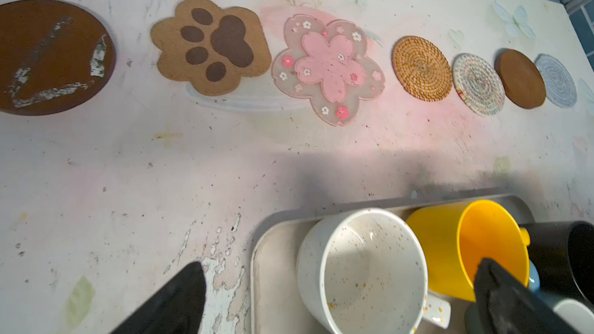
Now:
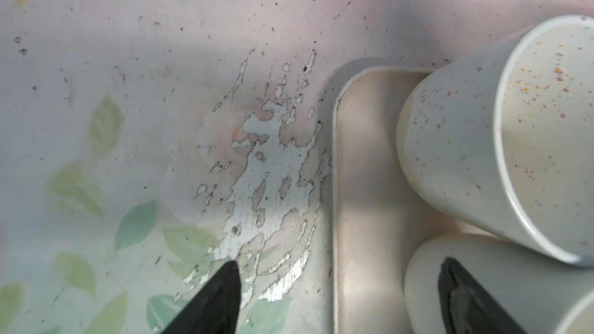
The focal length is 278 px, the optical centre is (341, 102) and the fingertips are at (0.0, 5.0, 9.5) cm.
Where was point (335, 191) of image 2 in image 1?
[253, 322]
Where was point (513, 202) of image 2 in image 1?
[332, 325]
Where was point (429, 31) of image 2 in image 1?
[320, 185]
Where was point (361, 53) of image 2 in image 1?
[272, 209]
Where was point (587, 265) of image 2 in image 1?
out of view
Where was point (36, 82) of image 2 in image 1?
[29, 276]
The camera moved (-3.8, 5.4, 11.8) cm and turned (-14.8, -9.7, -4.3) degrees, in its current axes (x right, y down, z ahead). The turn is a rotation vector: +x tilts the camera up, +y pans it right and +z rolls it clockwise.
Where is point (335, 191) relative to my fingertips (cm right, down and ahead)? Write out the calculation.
Match in image 1: (253, 322)
Lens distortion: small
Corrected for the turn = (253, 322) rotated by (14.8, 9.7, 4.3) degrees = (300, 214)
Shift in x = 300 − 335 = -35 px
Pixels from centre = 300 − 341 = -41 px
Depth = (focal length × move right − pixels from centre × move ahead) / shift = (278 × (-3.8) − (-41) × 11.8) / (-35) = (-1056.4 − (-483.8)) / (-35) = -572.6 / (-35) = 16.4 cm
Right of the camera ≈ -0.4 cm
Down from the camera ≈ 5.0 cm
Offset = (right, down, depth) − fingertips = (-0.4, 5.0, 16.4) − (0.0, 5.0, 9.5) = (-0.4, 0.0, 6.9) cm
Between the fingers? no
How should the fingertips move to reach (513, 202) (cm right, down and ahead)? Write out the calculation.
Match in image 1: (332, 325)
Lens distortion: small
Corrected for the turn = (332, 325) rotated by (14.8, 9.7, 4.3) degrees = (365, 227)
Shift in x = 365 − 513 = -148 px
Pixels from centre = 365 − 341 = 24 px
Depth = (focal length × move right − pixels from centre × move ahead) / shift = (278 × (-3.8) − 24 × 11.8) / (-148) = (-1056.4 − 283.2) / (-148) = -1339.6 / (-148) = 9.1 cm
Right of the camera ≈ 5.6 cm
Down from the camera ≈ 3.0 cm
Offset = (right, down, depth) − fingertips = (5.6, 3.0, 9.1) − (0.0, 5.0, 9.5) = (5.6, -2.0, -0.4) cm
Between the fingers? no
